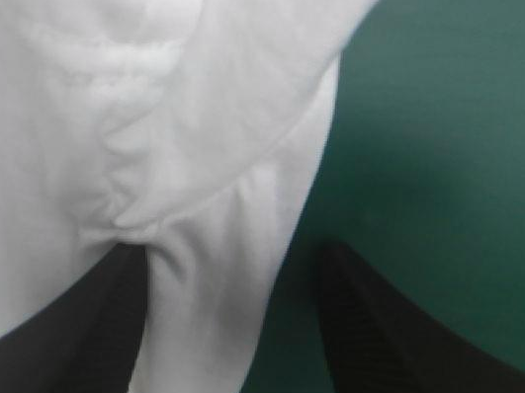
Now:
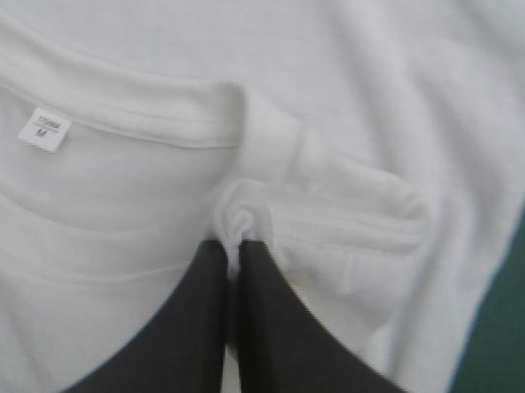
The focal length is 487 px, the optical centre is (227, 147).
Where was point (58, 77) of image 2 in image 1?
out of view
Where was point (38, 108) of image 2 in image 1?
out of view
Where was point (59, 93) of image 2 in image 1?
out of view
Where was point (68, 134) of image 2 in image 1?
out of view
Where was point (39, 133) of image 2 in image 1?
out of view
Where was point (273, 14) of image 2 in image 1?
out of view
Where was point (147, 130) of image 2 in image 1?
out of view
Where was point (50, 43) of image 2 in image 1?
out of view
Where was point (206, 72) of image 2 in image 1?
out of view
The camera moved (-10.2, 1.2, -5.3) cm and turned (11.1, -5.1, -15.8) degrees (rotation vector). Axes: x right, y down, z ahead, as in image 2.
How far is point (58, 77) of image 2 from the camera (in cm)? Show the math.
In image 1: out of view, so can't triangulate
Depth ≈ 19.8 cm
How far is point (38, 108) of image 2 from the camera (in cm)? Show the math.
In image 1: out of view, so can't triangulate
Depth ≈ 20.0 cm
